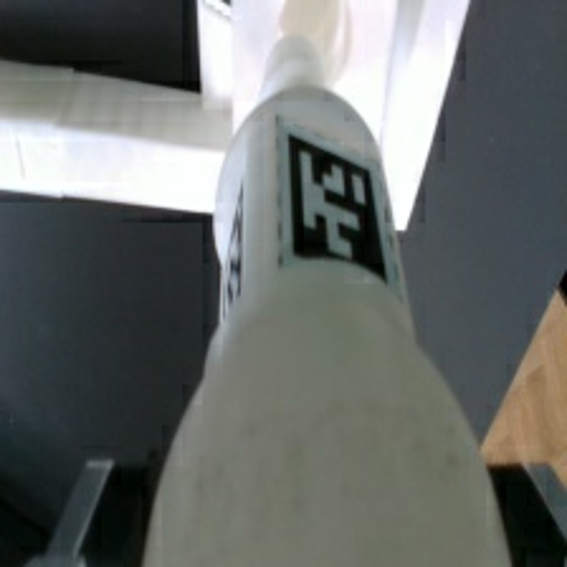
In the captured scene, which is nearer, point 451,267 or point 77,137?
point 77,137

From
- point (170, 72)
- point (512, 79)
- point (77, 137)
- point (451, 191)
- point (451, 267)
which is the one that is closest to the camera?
point (77, 137)

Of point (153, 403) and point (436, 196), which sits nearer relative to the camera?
point (436, 196)

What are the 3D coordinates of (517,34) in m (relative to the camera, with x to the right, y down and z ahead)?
(0.122, -0.073, 0.212)

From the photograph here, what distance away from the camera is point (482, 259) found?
0.885ft

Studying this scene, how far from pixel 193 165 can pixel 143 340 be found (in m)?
0.106

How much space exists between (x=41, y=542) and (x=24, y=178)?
0.719 ft

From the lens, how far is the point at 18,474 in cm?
29.5

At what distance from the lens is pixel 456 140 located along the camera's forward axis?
232mm

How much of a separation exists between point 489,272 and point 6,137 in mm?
280

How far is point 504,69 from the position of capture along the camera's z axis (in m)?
0.219

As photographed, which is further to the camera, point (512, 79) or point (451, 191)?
point (451, 191)

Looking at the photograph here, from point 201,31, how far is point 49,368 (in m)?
0.166

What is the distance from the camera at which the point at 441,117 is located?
0.226m

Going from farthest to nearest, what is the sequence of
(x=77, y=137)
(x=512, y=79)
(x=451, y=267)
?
(x=451, y=267) > (x=512, y=79) > (x=77, y=137)

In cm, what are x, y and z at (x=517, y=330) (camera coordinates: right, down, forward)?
(17.3, 2.2, 30.2)

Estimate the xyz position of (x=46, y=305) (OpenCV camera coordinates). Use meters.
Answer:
(-0.145, 0.009, 0.241)

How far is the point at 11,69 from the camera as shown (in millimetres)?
181

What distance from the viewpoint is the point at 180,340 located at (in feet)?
0.868

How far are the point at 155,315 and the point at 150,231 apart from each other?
3.7 cm

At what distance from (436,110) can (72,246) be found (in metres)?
0.200

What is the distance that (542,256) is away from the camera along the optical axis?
0.276 meters

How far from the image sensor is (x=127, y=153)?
17.6 centimetres
